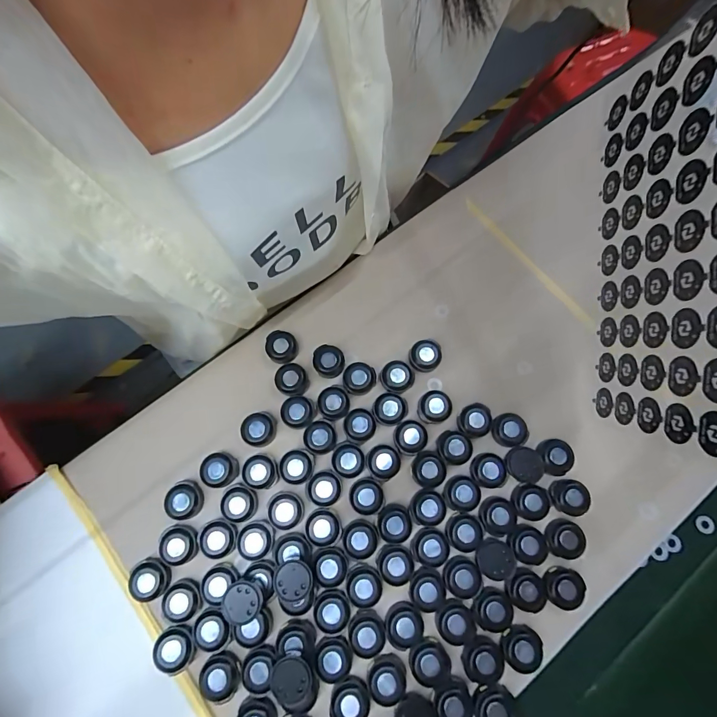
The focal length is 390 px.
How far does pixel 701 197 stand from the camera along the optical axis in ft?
0.728

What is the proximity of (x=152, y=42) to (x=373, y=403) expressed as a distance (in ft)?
0.932

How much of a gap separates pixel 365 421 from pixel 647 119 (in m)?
0.303

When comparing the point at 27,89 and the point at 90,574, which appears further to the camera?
the point at 90,574

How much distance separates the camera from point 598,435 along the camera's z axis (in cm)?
35.1

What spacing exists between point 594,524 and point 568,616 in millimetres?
76

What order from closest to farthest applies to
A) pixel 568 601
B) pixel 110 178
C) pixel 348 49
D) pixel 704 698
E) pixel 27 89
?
pixel 27 89 < pixel 110 178 < pixel 348 49 < pixel 568 601 < pixel 704 698

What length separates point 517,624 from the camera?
12.03 inches

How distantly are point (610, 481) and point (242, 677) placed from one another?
1.110 ft

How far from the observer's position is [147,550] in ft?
1.036

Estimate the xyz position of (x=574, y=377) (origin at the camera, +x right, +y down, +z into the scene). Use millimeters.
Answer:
(199, 18, 356)

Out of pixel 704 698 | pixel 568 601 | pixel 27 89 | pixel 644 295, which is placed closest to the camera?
pixel 27 89

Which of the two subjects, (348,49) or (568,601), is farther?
(568,601)

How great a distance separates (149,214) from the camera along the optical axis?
0.193 m

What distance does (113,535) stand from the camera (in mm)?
322

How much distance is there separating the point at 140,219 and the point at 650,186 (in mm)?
319

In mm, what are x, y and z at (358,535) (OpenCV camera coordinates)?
(0, 144, 314)

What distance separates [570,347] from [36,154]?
0.389 metres

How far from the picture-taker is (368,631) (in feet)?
0.978

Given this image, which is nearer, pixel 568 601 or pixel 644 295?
pixel 644 295

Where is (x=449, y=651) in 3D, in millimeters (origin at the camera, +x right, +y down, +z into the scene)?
(71, 227, 301)

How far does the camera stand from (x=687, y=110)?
23.4 cm

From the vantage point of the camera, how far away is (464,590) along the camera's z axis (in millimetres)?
307
